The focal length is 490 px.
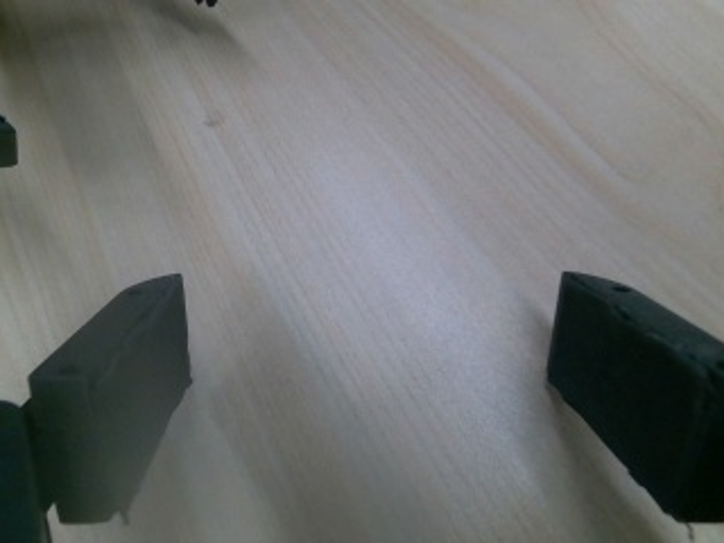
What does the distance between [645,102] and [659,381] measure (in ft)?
0.311

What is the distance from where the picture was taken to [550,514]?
9.4 centimetres

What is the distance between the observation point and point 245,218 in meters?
0.125

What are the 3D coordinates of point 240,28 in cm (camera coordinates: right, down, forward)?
(-3.9, -7.9, 15.6)

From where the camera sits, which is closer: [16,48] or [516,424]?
[516,424]

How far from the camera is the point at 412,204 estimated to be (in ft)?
0.409

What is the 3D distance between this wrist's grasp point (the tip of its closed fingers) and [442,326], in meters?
0.018

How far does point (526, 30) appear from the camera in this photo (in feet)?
0.487

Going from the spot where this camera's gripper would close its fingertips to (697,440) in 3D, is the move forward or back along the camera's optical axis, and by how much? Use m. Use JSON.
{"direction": "back", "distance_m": 0.049}

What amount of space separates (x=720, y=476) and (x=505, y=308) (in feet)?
0.170

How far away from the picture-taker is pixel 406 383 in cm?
10.6

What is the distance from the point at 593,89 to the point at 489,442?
0.325 ft

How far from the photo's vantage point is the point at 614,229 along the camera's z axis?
0.391 feet

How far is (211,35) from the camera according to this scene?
15.6 centimetres

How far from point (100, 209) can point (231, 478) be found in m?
0.080

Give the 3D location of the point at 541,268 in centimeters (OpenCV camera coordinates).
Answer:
(4.1, -0.1, 11.6)

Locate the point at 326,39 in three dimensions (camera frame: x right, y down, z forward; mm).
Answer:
(-11, -72, 152)

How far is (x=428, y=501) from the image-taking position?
96mm

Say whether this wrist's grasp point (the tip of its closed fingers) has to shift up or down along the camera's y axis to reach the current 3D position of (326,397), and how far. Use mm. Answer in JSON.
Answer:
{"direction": "down", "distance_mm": 19}

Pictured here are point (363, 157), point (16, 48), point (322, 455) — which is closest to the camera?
point (322, 455)

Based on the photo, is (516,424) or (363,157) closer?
(516,424)

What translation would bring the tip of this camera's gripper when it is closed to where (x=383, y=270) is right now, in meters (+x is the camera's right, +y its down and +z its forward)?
(0.004, -0.009, 0.005)

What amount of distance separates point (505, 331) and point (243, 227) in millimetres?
68

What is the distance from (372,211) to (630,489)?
0.079 meters

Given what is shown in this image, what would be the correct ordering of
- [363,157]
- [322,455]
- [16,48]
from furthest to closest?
[16,48] → [363,157] → [322,455]

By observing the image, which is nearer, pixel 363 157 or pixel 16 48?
pixel 363 157

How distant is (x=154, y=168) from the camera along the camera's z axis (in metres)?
0.134
